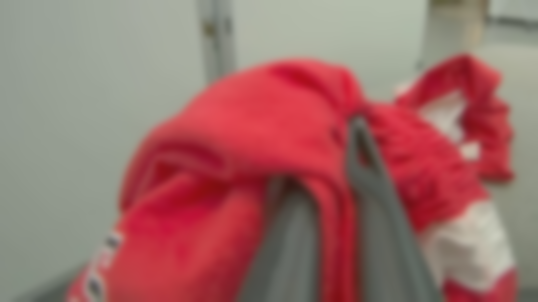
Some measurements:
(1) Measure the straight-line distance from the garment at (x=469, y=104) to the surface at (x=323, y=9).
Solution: 23.7 inches
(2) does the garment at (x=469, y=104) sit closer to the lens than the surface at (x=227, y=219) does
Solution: no
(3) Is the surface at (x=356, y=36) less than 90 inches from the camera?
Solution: yes
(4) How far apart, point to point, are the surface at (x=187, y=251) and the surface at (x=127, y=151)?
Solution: 26.5 inches
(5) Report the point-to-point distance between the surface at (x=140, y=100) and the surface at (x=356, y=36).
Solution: 26.4 inches
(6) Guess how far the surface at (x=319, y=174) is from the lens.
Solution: 3.0 inches
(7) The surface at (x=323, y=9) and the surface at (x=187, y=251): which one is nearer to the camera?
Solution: the surface at (x=187, y=251)
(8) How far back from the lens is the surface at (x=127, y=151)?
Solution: 28.1 inches
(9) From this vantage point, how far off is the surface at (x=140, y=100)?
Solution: 27.3 inches
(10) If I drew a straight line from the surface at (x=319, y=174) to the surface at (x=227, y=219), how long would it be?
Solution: 0.9 inches
